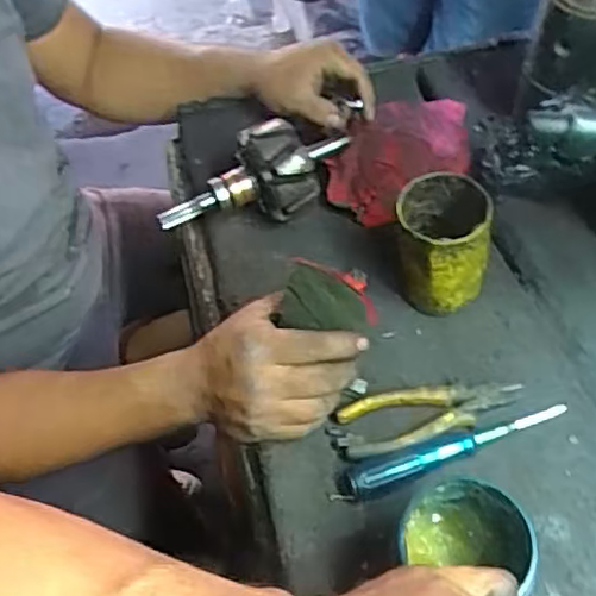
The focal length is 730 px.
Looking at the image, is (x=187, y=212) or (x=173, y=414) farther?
(x=187, y=212)

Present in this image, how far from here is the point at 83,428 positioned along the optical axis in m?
0.627

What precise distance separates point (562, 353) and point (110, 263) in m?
0.620

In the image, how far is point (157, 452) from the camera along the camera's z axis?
1.450 meters

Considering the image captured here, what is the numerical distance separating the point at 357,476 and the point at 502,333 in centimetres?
19.2

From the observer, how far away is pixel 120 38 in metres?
0.806

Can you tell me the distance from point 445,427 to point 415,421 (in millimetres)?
25

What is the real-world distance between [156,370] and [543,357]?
0.332m

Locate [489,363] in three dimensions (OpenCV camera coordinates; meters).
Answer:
(0.167, 0.057, 0.634)

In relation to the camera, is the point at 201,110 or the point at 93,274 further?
the point at 93,274

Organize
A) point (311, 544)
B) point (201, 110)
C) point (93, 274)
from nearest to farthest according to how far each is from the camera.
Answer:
point (311, 544) < point (201, 110) < point (93, 274)

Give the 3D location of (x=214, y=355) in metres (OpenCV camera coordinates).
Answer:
(-0.067, 0.046, 0.598)

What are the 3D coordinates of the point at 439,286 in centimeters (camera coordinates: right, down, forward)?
(12.1, -1.0, 62.3)

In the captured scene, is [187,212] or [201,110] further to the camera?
[201,110]

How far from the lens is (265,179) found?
0.678 meters

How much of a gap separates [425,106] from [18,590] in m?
0.611

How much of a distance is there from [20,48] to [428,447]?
562 mm

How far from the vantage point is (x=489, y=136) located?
0.776 m

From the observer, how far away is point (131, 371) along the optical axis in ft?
2.047

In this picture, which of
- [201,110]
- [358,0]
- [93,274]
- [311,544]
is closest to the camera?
[311,544]

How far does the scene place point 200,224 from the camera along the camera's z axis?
0.741m

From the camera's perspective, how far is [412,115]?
2.525 feet

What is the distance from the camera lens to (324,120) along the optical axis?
0.736 metres
